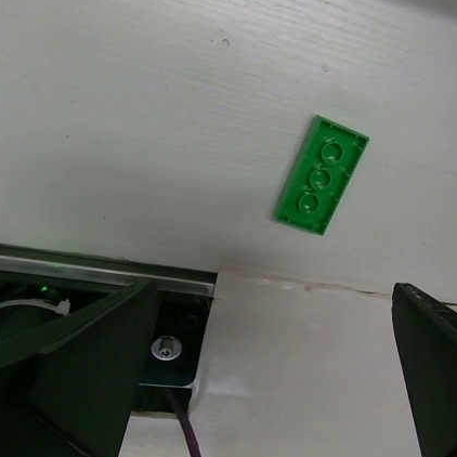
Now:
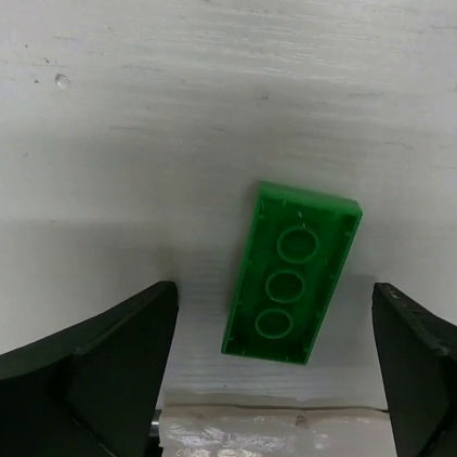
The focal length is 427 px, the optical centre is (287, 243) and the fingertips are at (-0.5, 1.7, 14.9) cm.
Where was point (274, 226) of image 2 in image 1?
[322, 139]
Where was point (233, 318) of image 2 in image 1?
[287, 195]
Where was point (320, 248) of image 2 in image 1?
[344, 157]
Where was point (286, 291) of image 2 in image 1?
[320, 182]
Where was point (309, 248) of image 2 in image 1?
[338, 156]
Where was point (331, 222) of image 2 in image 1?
[353, 142]
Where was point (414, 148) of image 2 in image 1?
[396, 112]
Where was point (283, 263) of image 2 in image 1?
[322, 163]
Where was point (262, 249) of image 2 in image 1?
[313, 152]
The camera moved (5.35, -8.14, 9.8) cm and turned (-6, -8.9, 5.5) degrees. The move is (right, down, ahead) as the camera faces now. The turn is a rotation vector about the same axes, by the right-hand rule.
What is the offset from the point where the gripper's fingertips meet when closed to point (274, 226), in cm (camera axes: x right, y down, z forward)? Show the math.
Match in image 1: (322, 139)
Lens distortion: small
Without the rotation = (322, 139) rotated by (6, 8.9, -5.5) degrees = (379, 81)
Parallax in y = 81 - 226 = -145 px
Pixels from centre = 81 - 243 = -162 px
Depth = (focal length * move down - pixels from centre * move ahead) / parallax = (427 * (-8.14) - (-162) * 9.8) / (-145) = (-3475.78 - (-1587.6)) / (-145) = -1888.18 / (-145) = 13.0 cm
Right of the camera = (x - centre x) * depth / focal length = (274 - 287) * 13.0 / 427 = -0.4 cm
Down from the camera = (y - centre y) * depth / focal length = (226 - 243) * 13.0 / 427 = -0.5 cm
From the fingertips = (right, down, depth) - fingertips = (-0.4, -0.5, 13.0) - (-0.5, 1.7, 14.9) = (0.1, -2.2, -1.9) cm
If I closed now, would that point be between the fingertips? no
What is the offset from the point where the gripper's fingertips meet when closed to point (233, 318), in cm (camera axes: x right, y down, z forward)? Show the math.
Match in image 1: (287, 195)
Lens distortion: small
Without the rotation = (287, 195) rotated by (6, 8.9, -5.5) degrees = (347, 145)
Parallax in y = 145 - 318 = -173 px
Pixels from centre = 145 - 243 = -98 px
Depth = (focal length * move down - pixels from centre * move ahead) / parallax = (427 * (-8.14) - (-98) * 9.8) / (-173) = (-3475.78 - (-960.4)) / (-173) = -2515.38 / (-173) = 14.5 cm
Right of the camera = (x - centre x) * depth / focal length = (233 - 287) * 14.5 / 427 = -1.8 cm
Down from the camera = (y - centre y) * depth / focal length = (318 - 243) * 14.5 / 427 = 2.5 cm
From the fingertips = (right, down, depth) - fingertips = (-1.8, 2.5, 14.5) - (-0.5, 1.7, 14.9) = (-1.3, 0.8, -0.4) cm
If I closed now, would that point be between the fingertips? yes
